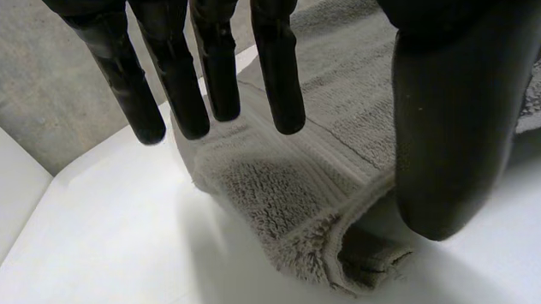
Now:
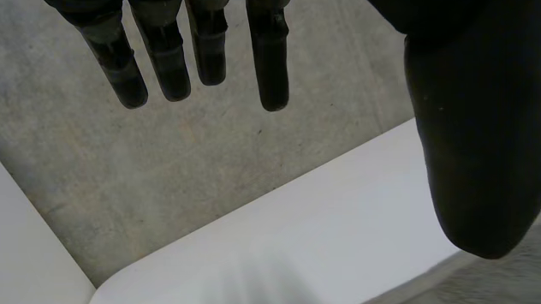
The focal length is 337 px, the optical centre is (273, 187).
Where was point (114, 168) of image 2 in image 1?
[46, 64]
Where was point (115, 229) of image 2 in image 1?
[61, 123]
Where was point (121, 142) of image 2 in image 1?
[48, 37]
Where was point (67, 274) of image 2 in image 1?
[23, 162]
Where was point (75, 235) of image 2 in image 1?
[24, 132]
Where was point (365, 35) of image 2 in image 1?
out of view
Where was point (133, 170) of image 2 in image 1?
[66, 66]
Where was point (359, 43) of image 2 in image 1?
out of view
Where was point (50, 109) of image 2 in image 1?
out of view
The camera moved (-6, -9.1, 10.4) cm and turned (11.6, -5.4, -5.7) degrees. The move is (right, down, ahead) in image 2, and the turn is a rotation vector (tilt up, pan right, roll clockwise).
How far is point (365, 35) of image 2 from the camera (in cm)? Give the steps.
Same point in image 1: out of view, so can't triangulate
Depth ≈ 55.5 cm
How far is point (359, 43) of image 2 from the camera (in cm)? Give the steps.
Same point in image 1: out of view, so can't triangulate
Depth ≈ 55.6 cm
